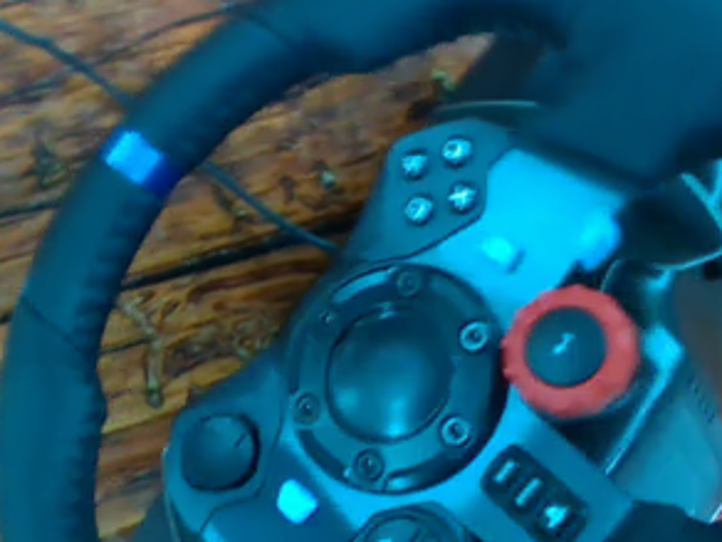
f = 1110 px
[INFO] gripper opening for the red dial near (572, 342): 4 cm.
